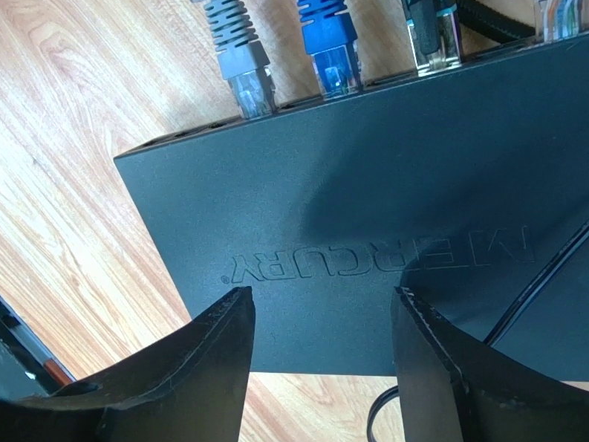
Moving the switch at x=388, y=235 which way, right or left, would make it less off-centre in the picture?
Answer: left
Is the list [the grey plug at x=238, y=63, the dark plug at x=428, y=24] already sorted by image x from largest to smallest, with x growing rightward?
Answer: no
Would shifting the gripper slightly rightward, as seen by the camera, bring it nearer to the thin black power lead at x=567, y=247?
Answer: yes
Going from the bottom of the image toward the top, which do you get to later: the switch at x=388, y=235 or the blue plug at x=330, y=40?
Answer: the blue plug
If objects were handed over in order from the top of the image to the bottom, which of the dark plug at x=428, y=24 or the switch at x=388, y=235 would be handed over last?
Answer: the switch
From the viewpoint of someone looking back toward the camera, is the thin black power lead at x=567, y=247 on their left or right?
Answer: left
